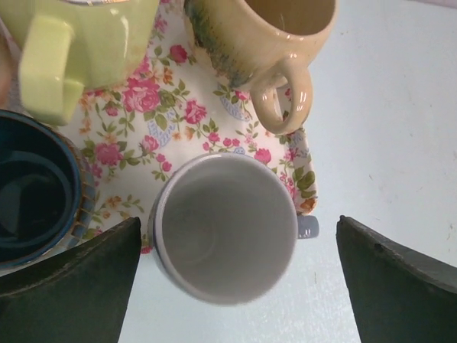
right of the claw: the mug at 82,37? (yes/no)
No.
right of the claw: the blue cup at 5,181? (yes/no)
No.
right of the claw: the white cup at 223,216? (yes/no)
No.
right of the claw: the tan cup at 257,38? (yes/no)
Yes.
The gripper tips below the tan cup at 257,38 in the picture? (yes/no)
Yes.
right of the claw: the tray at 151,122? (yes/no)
No.
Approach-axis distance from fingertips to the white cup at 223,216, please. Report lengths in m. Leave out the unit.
0.031
